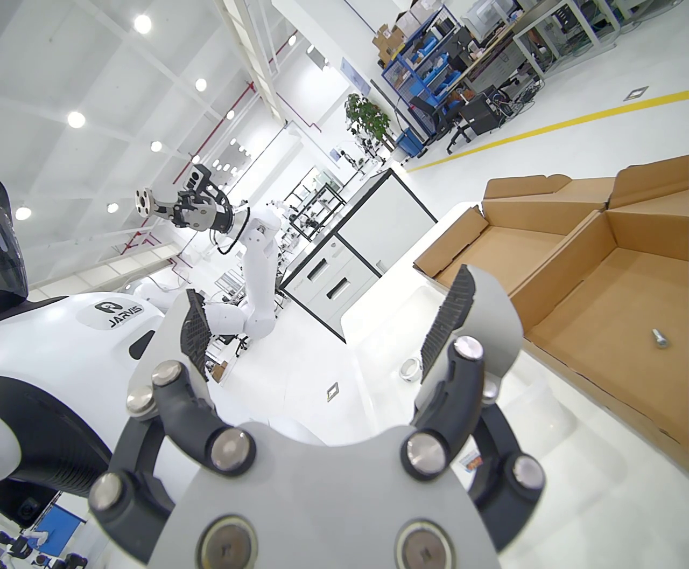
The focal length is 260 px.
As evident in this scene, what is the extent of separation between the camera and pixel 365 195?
43.08 inches

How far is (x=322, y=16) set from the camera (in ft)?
11.316

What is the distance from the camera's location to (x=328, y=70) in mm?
5334

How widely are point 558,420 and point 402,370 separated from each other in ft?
0.886

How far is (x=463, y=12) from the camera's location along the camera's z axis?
314.7 centimetres

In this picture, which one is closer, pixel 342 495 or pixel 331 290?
pixel 342 495

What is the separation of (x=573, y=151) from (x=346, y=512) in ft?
8.140

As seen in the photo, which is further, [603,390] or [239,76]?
[239,76]

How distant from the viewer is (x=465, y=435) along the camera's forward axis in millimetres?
60

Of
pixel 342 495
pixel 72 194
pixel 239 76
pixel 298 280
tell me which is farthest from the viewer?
pixel 239 76

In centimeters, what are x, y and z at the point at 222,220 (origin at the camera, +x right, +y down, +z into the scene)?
(-23.9, -12.2, 56.0)

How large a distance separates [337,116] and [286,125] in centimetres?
115.3

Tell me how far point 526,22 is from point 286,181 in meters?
4.730

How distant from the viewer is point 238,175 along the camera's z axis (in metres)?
5.949

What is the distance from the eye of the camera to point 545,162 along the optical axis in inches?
71.23

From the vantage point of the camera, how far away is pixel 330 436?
66.28 inches

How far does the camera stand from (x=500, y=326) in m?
0.076

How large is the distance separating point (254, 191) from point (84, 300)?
19.907ft

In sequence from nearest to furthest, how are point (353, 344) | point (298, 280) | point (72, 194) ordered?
point (353, 344) → point (298, 280) → point (72, 194)

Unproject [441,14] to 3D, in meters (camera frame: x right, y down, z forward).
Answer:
(1.518, -3.605, 3.250)

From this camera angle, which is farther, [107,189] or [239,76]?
[239,76]

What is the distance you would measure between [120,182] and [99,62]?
2118 millimetres

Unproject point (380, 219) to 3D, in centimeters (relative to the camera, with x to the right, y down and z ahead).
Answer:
(20.9, -25.2, 113.8)
